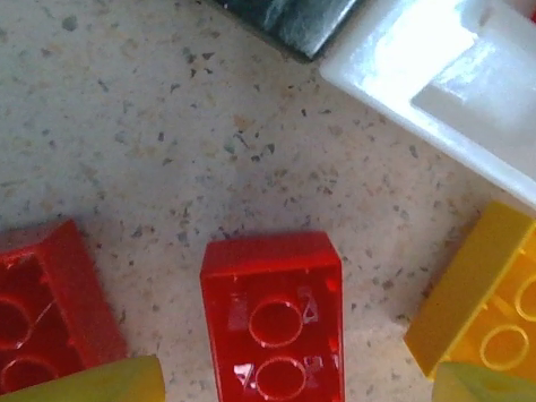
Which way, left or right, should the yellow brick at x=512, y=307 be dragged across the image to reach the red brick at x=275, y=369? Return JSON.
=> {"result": "left"}
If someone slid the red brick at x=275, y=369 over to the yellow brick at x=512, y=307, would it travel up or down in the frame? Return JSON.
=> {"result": "up"}
